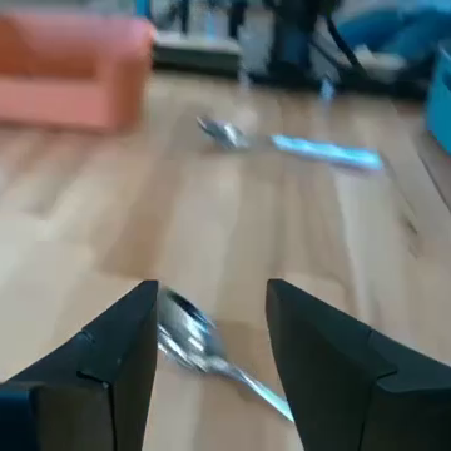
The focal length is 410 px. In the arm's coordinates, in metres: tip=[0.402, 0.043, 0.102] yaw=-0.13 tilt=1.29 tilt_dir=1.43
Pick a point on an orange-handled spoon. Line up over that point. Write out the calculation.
Orange-handled spoon: at (186, 337)
Going straight down, the gripper lands: below the image
Gap right in the image ≈ -0.004 m
Gap up in the image ≈ 0.064 m
Image right, in the arm's axes = (cos(yaw), sin(yaw)) = (cos(-0.13), sin(-0.13)) = (0.992, -0.130)
Image up, in the arm's axes = (-sin(yaw), cos(yaw)) = (0.130, 0.992)
Move = gap right * image right + gap up * image up = -0.004 * (0.992, -0.130) + 0.064 * (0.130, 0.992) = (0.004, 0.064) m
Target = tip + move = (0.402, 0.043) + (0.004, 0.064) = (0.406, 0.107) m
Length of the move = sqrt(0.004^2 + 0.064^2) = 0.064 m
Lined up before moving (within 0.02 m)? 0.064 >= 0.02, so no
